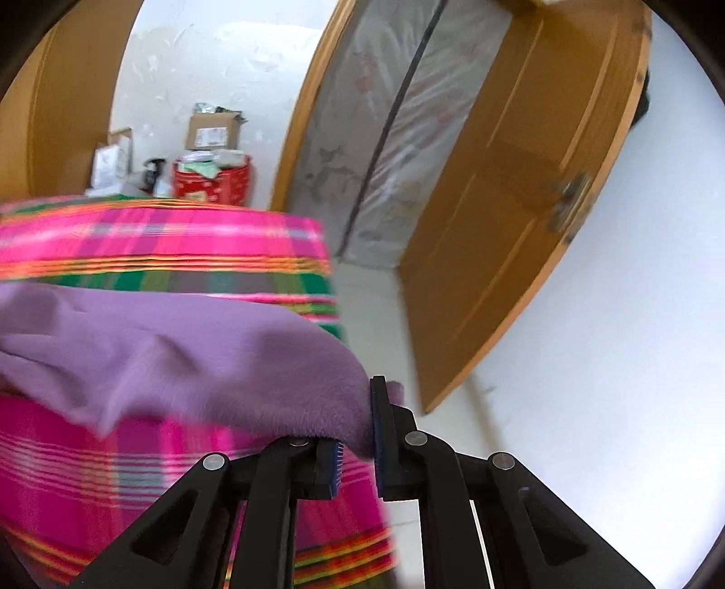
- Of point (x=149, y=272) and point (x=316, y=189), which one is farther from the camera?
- Point (x=316, y=189) is the farther one.
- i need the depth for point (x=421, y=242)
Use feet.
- That's 5.0ft.
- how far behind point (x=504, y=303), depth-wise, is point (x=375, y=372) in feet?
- Approximately 1.4ft.
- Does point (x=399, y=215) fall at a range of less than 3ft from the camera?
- no
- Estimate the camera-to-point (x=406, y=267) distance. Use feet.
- I'd say 5.4ft.
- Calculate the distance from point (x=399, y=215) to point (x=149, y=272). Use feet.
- It's about 5.1ft.
